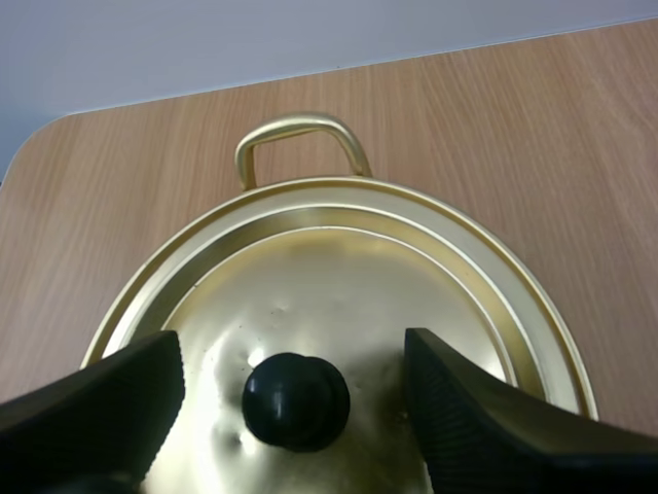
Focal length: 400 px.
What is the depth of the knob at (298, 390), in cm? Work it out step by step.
Physical size: about 2.4 cm
Edge pixels: (284, 448), (307, 357)
Size in the image = sqrt((307 - 284)^2 + (448 - 357)^2) = 94 px
Depth = focal length * physical size / size in the image = 400 * 2.4 / 94 = 10.2 cm
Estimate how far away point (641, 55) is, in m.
0.241
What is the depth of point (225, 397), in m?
0.133
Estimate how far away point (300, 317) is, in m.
0.140
